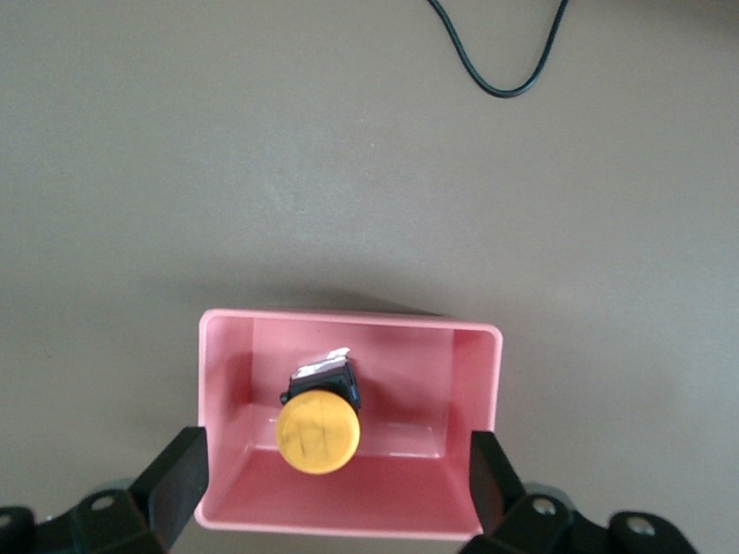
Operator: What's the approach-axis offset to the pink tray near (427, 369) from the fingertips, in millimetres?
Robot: The pink tray near (427, 369): 118 millimetres.
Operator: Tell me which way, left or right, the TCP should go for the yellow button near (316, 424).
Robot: Confirmed: left.
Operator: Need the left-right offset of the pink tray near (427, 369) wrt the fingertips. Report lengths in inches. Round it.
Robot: Roughly 2 inches right.
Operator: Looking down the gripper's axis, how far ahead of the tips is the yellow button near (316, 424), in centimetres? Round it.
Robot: Estimated 4 centimetres.
